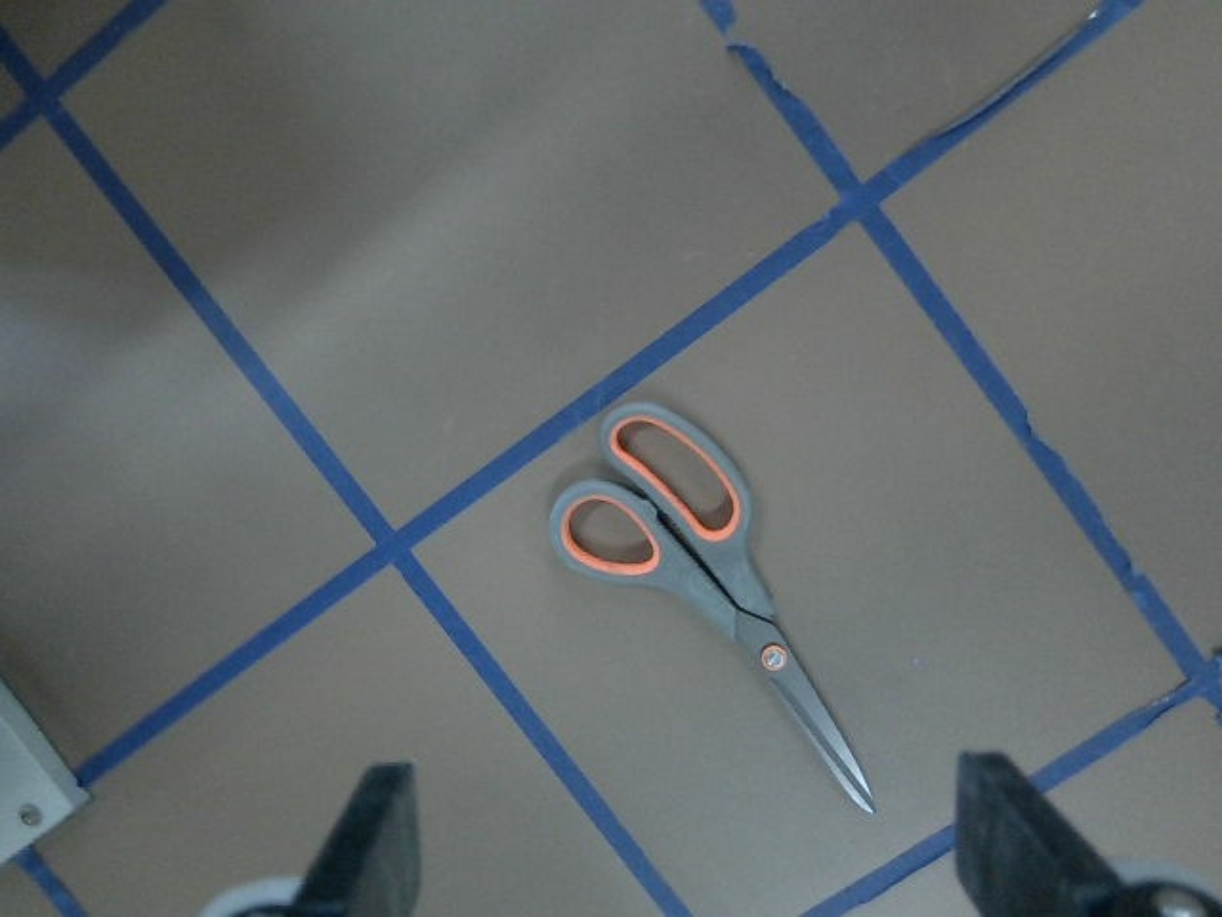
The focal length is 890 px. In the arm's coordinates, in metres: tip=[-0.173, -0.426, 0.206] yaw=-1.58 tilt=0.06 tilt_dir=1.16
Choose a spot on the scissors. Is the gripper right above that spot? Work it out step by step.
Scissors: at (688, 554)
Where the gripper would land: (678, 563)
Offset right in the image ≈ 0.004 m
Offset up in the image ≈ 0.003 m
Image right, in the arm's axes = (cos(yaw), sin(yaw)) = (cos(-1.58), sin(-1.58)) = (-0.009, -1.000)
Image up, in the arm's axes = (-sin(yaw), cos(yaw)) = (1.000, -0.009)
Move = offset right · image right + offset up · image up = 0.004 · (-0.009, -1.000) + 0.003 · (1.000, -0.009) = (0.003, -0.004) m
Goal = tip + move = (-0.173, -0.426) + (0.003, -0.004) = (-0.170, -0.430) m
Length of the move = √(0.003² + (-0.004)²) = 0.005 m
Lined up (within 0.02 m)? 0.005 < 0.02, so yes
